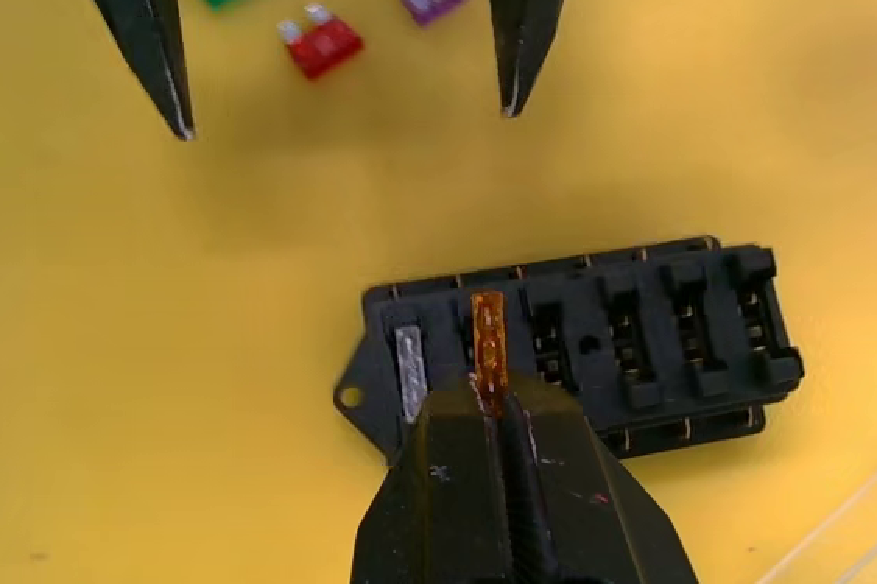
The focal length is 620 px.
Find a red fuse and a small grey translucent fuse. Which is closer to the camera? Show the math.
Red fuse: pixel (316, 49), depth ≈ 15.9 cm
Small grey translucent fuse: pixel (407, 337), depth ≈ 12.5 cm
Comparison: 12.5 < 15.9
Answer: small grey translucent fuse
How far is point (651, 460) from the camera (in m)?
0.145
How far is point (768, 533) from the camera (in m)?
0.141
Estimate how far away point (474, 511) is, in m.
0.063
